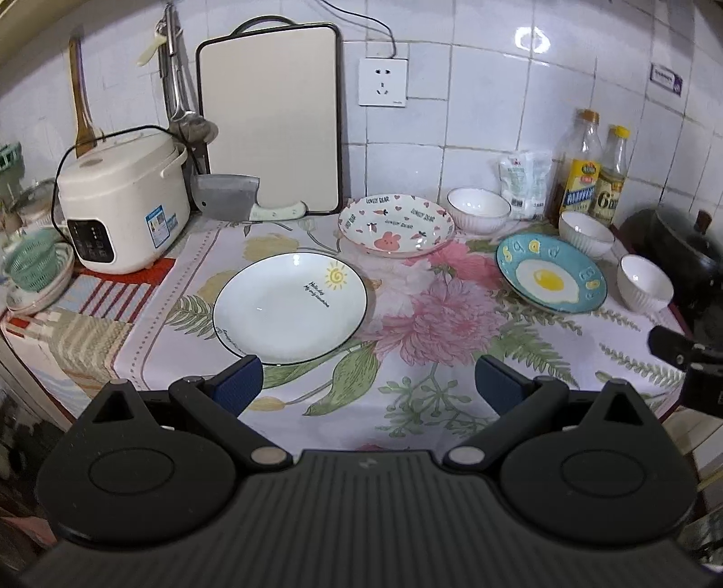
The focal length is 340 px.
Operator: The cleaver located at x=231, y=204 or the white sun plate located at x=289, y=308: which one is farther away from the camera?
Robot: The cleaver is deeper.
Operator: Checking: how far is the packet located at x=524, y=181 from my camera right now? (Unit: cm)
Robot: It's roughly 59.4cm from the lens.
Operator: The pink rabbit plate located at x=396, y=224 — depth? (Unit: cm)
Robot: About 61.2cm.
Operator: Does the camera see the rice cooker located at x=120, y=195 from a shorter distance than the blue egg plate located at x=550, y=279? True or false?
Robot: True
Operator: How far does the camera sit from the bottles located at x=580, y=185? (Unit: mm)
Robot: 559mm or so.
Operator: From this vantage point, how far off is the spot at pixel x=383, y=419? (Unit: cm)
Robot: Close to 35.4cm.
